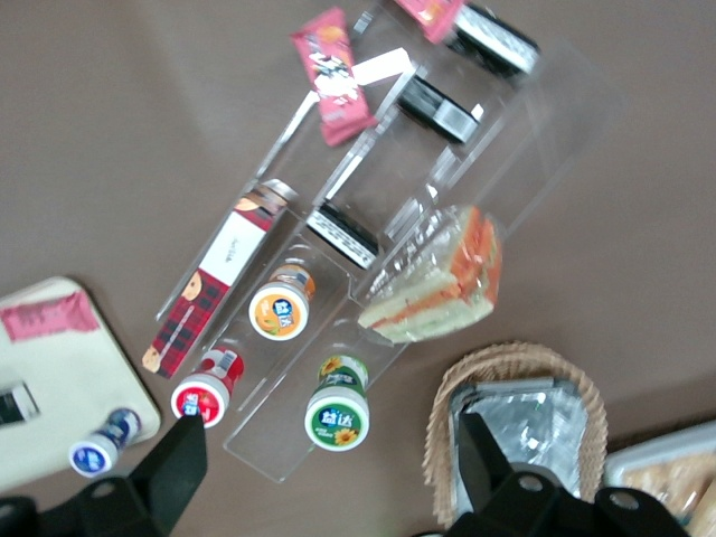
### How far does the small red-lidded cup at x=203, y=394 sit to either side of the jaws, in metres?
Left 0.152 metres.

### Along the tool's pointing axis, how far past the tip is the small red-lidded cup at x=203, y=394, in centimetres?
About 26.5 centimetres.

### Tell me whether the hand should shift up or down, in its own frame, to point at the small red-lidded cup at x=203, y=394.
Down.

